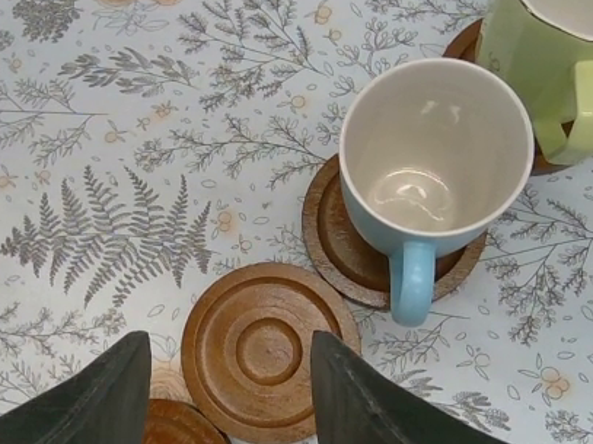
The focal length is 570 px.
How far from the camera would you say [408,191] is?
360 millimetres

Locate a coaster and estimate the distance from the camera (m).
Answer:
[344, 249], 0.355 m

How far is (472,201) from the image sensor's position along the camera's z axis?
1.050 feet

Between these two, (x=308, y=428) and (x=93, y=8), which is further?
(x=93, y=8)

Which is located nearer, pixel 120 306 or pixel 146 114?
pixel 120 306

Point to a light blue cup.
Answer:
(432, 162)

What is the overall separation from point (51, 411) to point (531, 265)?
0.32 m

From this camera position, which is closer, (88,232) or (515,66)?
(515,66)

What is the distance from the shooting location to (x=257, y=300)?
1.152ft

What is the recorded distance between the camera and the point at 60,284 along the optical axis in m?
0.38

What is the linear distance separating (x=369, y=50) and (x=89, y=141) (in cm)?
20.5

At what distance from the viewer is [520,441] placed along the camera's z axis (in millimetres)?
324

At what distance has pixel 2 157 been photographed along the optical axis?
40.9 cm

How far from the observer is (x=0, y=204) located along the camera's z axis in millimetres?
398

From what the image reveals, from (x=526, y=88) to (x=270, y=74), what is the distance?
0.17 metres

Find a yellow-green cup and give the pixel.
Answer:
[577, 2]

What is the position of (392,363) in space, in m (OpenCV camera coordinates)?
(0.057, 0.084, 0.342)

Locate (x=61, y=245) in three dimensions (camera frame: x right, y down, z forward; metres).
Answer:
(-0.163, 0.016, 0.384)

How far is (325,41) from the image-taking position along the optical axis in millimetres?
408

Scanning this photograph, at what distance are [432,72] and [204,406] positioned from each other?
8.72 inches
